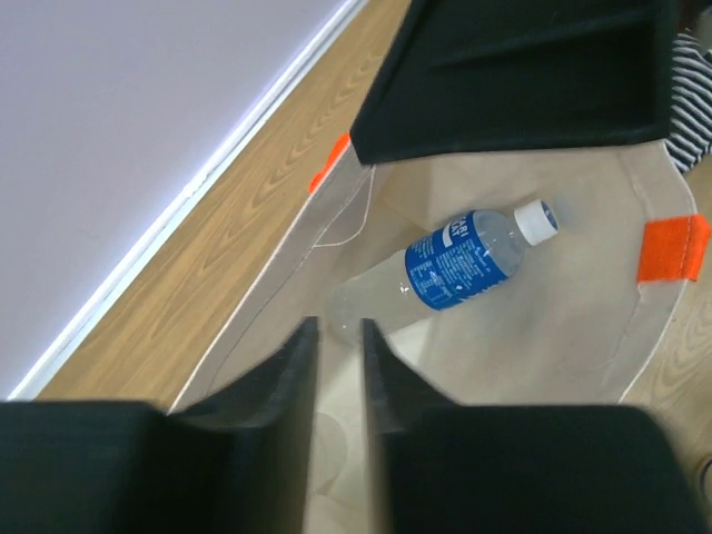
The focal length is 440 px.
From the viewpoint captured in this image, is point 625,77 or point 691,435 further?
point 691,435

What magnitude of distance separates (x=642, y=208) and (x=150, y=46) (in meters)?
0.436

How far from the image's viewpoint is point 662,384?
0.395 m

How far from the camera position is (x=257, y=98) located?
55.2 centimetres

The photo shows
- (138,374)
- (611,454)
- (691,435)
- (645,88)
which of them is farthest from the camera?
(138,374)

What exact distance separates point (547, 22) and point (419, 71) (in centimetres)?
3.1

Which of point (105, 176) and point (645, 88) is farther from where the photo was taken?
point (105, 176)

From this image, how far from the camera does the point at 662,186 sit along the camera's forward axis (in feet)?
0.800

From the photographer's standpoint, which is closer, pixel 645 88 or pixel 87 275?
pixel 645 88

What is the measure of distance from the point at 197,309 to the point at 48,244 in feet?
0.534

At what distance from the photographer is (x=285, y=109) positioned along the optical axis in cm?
54.4

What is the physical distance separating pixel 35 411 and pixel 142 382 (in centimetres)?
51.5

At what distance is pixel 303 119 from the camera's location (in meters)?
0.536

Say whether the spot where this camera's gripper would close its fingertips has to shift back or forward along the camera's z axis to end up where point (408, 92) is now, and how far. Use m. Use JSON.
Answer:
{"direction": "back", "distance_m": 0.033}

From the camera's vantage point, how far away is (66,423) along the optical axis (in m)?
0.032

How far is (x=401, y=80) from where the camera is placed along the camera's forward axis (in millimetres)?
115

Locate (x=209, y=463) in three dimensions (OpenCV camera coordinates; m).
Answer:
(-0.016, 0.021, 0.048)

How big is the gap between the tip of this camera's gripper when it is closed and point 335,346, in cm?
31.4

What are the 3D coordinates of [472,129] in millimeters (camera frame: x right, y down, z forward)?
(30, -38, 115)

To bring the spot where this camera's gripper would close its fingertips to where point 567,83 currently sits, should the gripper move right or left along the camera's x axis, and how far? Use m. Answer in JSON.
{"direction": "right", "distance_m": 0.055}

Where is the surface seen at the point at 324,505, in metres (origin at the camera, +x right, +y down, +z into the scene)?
(-0.030, 0.205, 0.380)

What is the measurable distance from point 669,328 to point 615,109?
401mm

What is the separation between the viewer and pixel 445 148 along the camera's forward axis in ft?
0.393

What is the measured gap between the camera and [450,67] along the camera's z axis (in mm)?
108

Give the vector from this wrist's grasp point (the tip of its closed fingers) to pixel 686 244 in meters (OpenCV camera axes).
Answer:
(0.184, -0.034, 0.084)

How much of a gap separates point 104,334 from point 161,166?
0.209m

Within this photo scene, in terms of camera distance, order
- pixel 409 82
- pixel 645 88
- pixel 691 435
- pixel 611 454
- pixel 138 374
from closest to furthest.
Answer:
1. pixel 611 454
2. pixel 645 88
3. pixel 409 82
4. pixel 691 435
5. pixel 138 374
